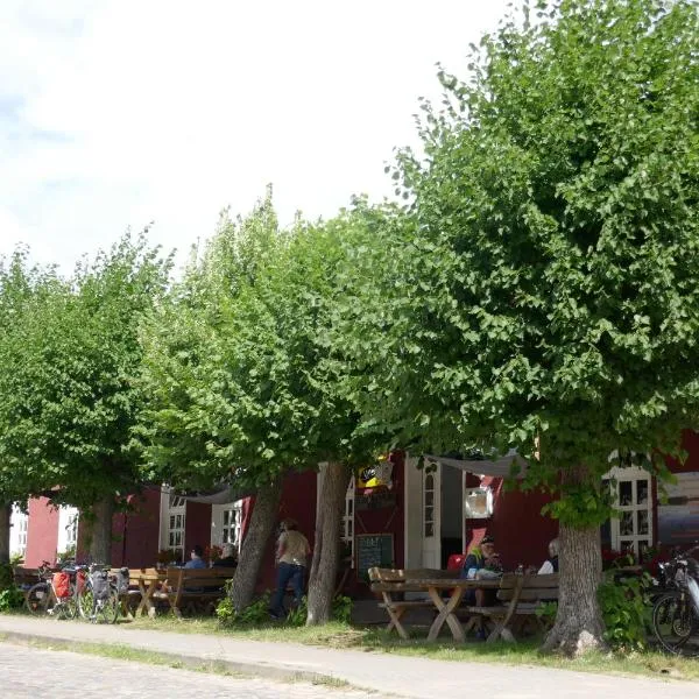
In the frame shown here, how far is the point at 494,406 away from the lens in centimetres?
1209

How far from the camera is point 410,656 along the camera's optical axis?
1386 centimetres

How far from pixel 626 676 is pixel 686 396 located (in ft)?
9.33

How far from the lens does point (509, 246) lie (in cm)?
1241

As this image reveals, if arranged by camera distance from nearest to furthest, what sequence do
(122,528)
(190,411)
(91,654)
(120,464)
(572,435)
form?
(572,435), (91,654), (190,411), (120,464), (122,528)

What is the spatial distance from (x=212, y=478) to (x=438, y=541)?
174 inches

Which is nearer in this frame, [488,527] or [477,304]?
[477,304]

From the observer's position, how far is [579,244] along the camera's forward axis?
39.7 feet

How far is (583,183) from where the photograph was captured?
460 inches

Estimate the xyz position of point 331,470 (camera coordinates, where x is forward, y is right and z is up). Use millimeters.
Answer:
(18078, -278, -1859)

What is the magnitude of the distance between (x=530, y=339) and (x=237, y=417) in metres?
5.33

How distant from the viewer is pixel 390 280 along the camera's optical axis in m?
13.2

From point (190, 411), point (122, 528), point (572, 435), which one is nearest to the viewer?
point (572, 435)

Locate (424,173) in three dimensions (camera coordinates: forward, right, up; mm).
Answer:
(13445, 862, 2024)

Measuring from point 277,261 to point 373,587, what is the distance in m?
4.98

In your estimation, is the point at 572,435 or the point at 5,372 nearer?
the point at 572,435

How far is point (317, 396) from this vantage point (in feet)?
53.0

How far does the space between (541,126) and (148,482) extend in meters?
13.8

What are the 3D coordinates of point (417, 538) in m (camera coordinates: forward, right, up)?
(21.66, 1.26, -3.50)

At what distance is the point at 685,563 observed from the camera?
13211 millimetres

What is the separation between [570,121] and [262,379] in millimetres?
6187

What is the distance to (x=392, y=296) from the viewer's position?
13.4 m

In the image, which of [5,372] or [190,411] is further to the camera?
[5,372]
